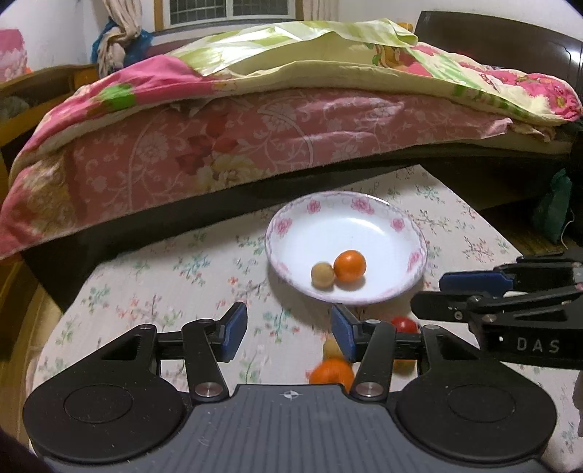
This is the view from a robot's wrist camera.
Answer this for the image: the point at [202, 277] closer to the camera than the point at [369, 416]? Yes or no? No.
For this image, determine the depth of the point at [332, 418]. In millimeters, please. Around 49 millimeters.
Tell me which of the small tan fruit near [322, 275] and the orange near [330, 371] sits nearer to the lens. The orange.
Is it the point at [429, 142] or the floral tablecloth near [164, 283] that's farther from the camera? The point at [429, 142].
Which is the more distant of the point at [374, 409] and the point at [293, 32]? The point at [293, 32].
